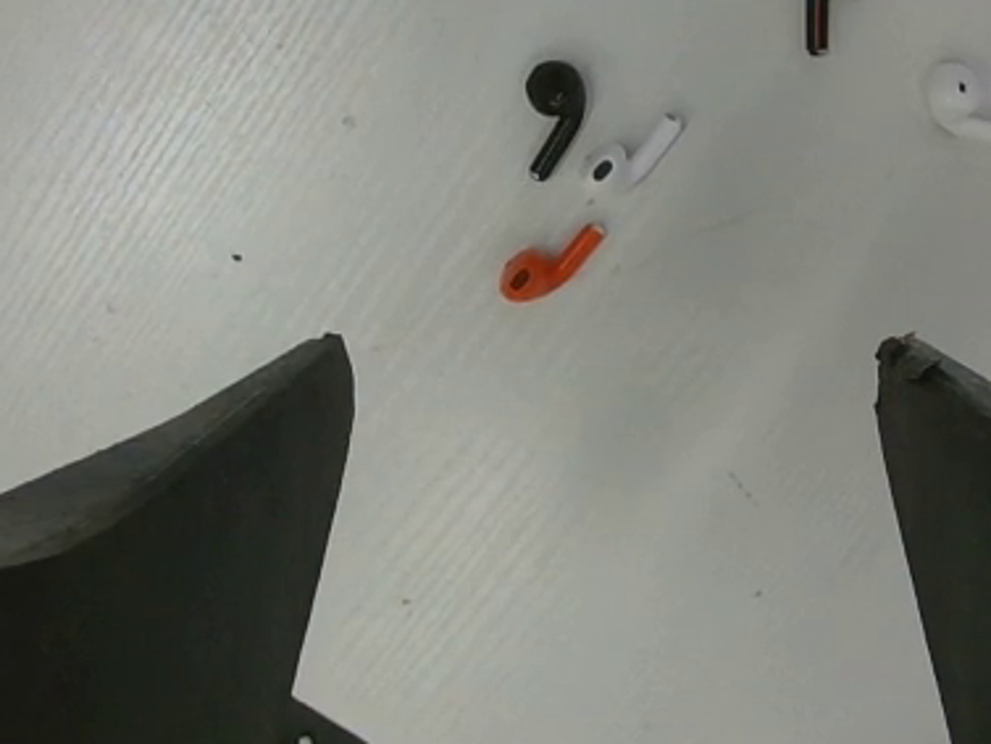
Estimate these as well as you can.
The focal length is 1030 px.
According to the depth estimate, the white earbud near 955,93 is 289 millimetres from the camera.
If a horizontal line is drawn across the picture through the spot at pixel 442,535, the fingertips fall above it.
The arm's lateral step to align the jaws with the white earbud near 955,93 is 95 millimetres to the right.
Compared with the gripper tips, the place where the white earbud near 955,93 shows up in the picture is higher.
